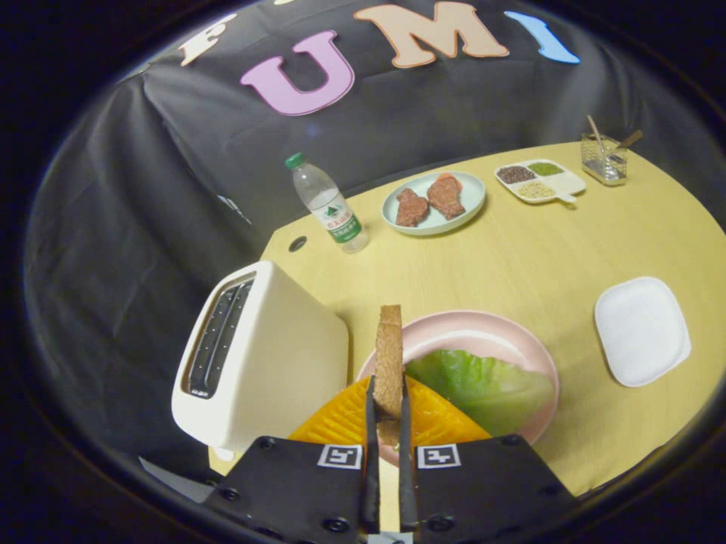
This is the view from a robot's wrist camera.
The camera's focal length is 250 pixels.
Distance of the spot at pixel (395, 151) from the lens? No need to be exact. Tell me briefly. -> I'd estimate 66 cm.
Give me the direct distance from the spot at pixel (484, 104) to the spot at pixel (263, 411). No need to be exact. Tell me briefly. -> That's roughly 86 cm.
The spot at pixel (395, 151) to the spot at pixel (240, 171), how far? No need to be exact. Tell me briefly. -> Looks like 51 cm.
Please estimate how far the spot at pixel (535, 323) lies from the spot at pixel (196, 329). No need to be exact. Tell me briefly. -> It's about 39 cm.
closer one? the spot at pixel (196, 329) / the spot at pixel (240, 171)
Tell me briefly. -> The spot at pixel (196, 329) is closer.
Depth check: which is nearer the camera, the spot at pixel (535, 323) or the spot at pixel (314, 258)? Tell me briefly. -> The spot at pixel (535, 323) is the nearer one.
